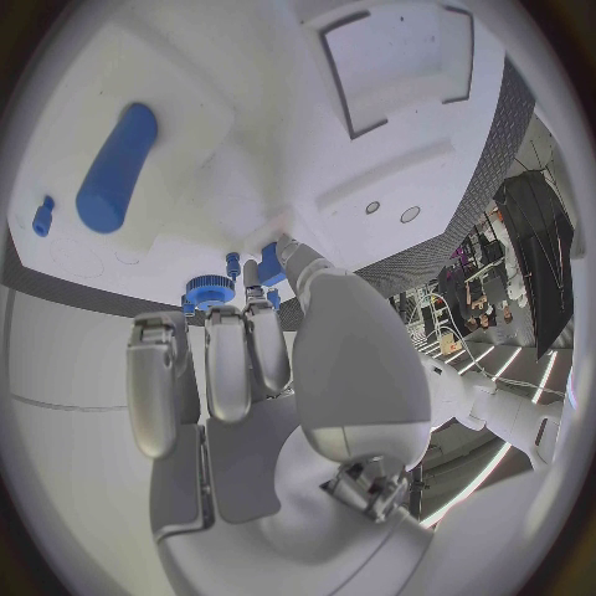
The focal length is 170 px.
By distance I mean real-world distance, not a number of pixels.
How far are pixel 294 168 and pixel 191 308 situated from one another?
0.19 m

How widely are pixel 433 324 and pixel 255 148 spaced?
4311 mm

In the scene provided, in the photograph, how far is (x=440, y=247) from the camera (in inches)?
9.88

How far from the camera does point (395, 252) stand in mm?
215

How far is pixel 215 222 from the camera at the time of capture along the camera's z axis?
0.376 feet

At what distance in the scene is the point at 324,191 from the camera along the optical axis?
111 mm

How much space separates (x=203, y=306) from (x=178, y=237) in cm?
8.8

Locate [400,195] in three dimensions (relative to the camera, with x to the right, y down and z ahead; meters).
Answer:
(0.091, -0.069, 0.113)

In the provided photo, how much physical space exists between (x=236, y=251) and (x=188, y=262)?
5.0 centimetres

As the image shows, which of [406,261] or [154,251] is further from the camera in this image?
[406,261]

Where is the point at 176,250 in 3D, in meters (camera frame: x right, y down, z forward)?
(-0.102, -0.034, 0.126)

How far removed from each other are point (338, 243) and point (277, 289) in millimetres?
118

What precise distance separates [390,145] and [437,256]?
336 millimetres

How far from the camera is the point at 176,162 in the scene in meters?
0.06

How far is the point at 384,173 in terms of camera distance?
0.316 ft

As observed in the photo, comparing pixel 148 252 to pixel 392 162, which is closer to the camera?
pixel 392 162

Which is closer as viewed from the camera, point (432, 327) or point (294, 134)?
point (294, 134)

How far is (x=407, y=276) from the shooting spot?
0.36m

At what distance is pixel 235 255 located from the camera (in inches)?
6.00

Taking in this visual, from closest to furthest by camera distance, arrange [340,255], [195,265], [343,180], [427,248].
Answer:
1. [343,180]
2. [195,265]
3. [340,255]
4. [427,248]

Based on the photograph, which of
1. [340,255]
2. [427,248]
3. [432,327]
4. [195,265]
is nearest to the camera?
[195,265]

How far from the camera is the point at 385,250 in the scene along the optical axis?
0.662 ft

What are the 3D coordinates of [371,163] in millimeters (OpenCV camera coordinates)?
(54, -74, 92)
